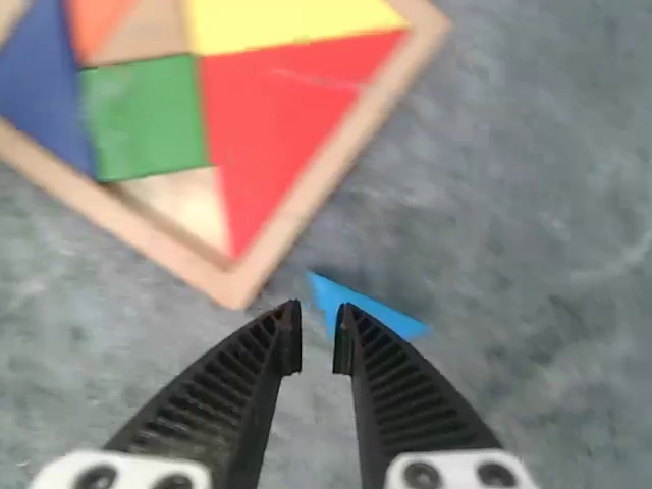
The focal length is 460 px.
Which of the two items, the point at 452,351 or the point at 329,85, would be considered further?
the point at 452,351

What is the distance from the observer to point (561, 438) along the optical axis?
6.96 inches

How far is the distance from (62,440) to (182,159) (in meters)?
0.11

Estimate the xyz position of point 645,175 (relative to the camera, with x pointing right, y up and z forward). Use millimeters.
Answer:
(118, 23, 168)

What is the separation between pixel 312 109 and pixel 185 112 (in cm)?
4.2

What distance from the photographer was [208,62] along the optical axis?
150 mm

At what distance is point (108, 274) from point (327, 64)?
4.07 inches

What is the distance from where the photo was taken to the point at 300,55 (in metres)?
0.15

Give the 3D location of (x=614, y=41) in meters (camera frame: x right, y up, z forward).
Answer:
(0.104, 0.070, 0.163)

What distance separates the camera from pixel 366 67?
15.1 centimetres

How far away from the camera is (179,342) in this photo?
16.6 centimetres

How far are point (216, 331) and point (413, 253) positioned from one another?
7.7 centimetres

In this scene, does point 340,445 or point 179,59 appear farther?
point 340,445

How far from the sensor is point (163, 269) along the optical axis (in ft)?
0.54

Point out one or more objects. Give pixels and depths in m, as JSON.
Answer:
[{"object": "counter", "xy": [530, 153], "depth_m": 0.165}]

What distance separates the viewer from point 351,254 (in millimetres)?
167

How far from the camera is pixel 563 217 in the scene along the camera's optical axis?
168mm
